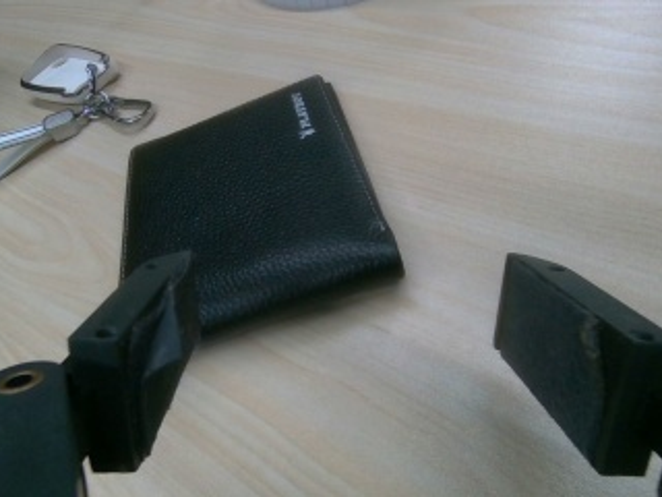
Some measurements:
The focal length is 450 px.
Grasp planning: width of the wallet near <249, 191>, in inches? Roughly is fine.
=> Maybe 4 inches.
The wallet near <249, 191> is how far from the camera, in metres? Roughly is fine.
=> Looks like 0.17 metres.
